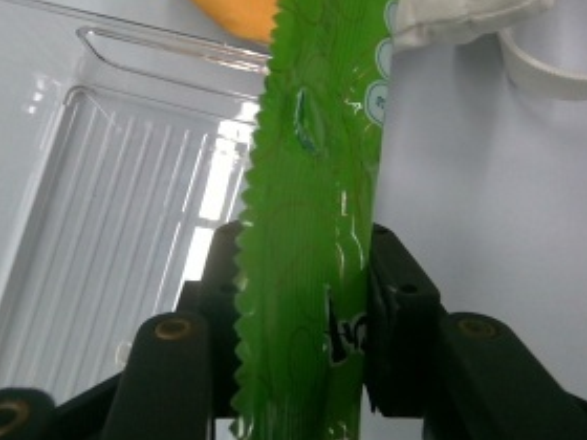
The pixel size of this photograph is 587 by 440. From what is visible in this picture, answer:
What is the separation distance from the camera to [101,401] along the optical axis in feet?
0.21

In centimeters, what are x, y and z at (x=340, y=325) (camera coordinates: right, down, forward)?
(0.9, 2.0, 8.6)

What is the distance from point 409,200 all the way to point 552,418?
0.18m

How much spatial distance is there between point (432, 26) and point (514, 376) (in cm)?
14.6

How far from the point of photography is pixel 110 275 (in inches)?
8.64

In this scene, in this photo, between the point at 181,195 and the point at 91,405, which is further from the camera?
the point at 181,195

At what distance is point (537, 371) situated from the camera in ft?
0.21

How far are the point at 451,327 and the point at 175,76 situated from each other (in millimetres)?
206

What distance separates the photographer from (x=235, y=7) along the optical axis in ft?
0.59

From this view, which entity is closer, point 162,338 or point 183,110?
point 162,338

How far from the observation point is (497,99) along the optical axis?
0.804ft

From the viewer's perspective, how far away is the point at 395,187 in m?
0.24

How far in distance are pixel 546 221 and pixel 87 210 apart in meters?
0.23

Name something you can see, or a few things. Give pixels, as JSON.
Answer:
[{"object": "green packet", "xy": [315, 218]}]

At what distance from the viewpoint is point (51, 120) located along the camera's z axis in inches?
9.06

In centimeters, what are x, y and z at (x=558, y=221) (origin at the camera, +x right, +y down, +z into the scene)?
(13.2, 0.1, 23.8)

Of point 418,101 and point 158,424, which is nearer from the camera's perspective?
point 158,424

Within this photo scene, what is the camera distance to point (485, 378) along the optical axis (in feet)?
0.21
